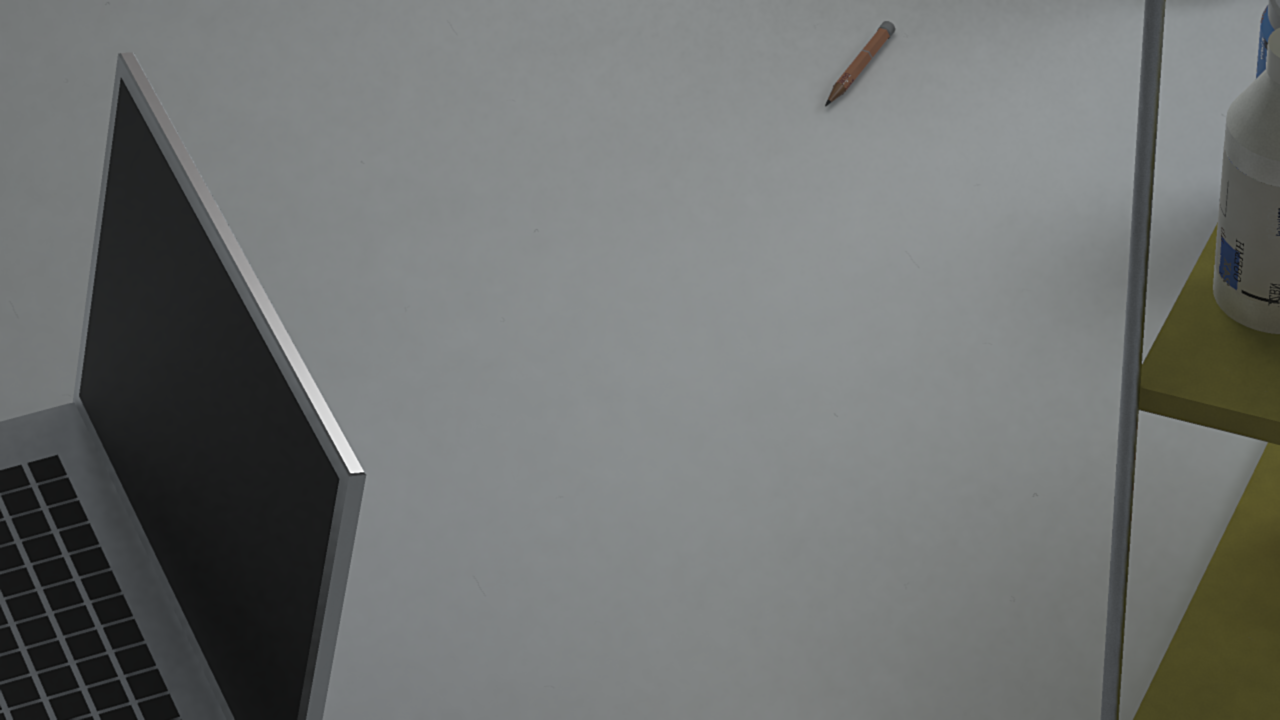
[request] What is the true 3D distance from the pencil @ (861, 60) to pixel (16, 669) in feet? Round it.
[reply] Straight line: 2 ft.
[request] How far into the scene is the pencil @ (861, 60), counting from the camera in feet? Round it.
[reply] It's 8 ft away.
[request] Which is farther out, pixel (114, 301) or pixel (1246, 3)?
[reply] Pixel (1246, 3) is more distant.
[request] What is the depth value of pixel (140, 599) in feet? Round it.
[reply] Close to 7 ft.
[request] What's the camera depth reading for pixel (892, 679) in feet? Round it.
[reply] The camera is 7 ft from pixel (892, 679).
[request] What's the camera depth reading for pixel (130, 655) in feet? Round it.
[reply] Estimated at 7 ft.
